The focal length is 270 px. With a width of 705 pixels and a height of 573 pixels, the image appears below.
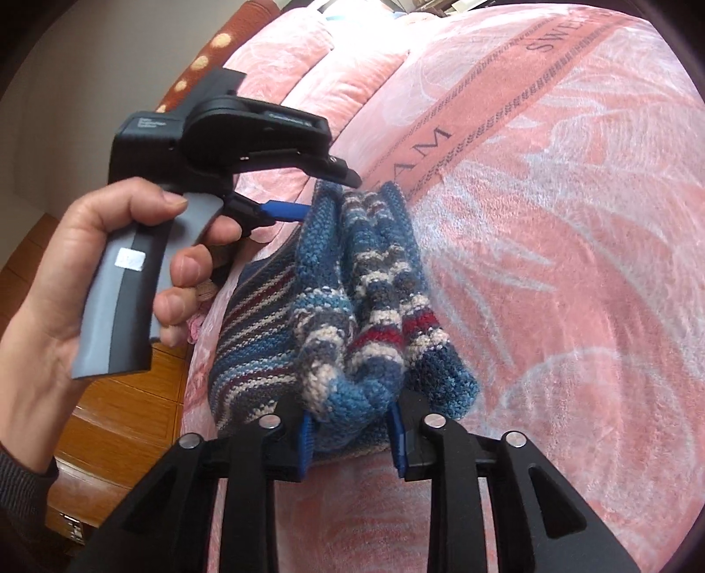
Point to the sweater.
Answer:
(265, 335)

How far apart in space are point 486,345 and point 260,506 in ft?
0.382

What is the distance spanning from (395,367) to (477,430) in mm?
60

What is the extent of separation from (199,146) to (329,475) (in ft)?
0.706

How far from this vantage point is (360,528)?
12.4 cm

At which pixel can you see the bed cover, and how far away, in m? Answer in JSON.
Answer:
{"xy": [573, 265], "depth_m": 0.094}

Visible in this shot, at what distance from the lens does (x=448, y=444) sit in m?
0.064

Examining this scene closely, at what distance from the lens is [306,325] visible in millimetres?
101

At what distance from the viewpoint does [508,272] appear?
12.3 centimetres

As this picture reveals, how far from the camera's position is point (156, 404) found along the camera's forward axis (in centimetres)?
150.5

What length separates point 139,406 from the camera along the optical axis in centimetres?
139.1

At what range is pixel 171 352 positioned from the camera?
1.848 metres

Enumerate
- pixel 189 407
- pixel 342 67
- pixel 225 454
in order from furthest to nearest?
pixel 189 407 → pixel 342 67 → pixel 225 454

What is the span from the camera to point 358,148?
0.370m

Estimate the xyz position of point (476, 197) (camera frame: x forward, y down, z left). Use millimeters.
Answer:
(159, -69, -84)

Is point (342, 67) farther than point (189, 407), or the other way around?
point (189, 407)

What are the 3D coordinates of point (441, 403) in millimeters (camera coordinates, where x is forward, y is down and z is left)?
(99, 41, -36)

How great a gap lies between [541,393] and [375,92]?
0.612 metres

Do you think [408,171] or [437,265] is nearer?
[437,265]
